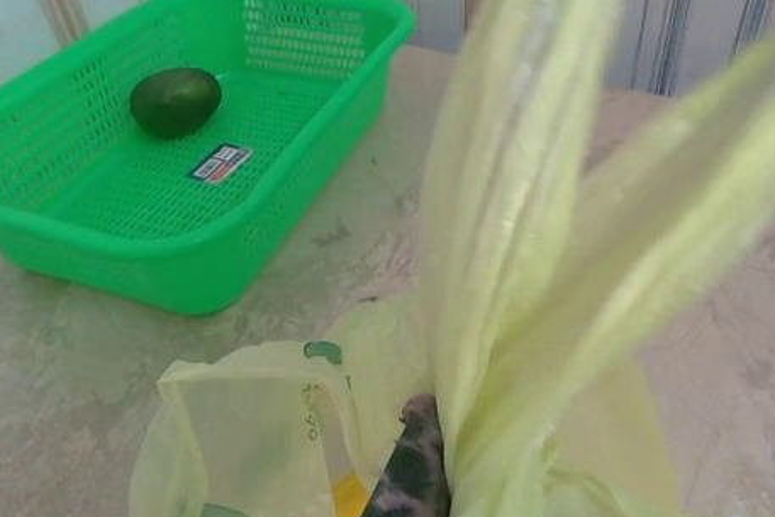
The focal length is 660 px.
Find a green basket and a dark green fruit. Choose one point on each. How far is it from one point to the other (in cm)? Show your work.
Green basket: pixel (92, 202), depth ≈ 54.4 cm
Dark green fruit: pixel (173, 100), depth ≈ 58.2 cm
Offset in the image plane ≈ 10.4 cm
Depth offset = 58.2 - 54.4 = 3.8 cm
Distance = √(offset in the image plane² + depth offset²) = √(10.4² + 3.8²) = 11.1 cm
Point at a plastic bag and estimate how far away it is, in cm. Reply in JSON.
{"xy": [555, 266], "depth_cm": 9.2}
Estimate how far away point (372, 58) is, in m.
0.53
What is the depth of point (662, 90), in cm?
72.4
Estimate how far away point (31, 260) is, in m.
0.46
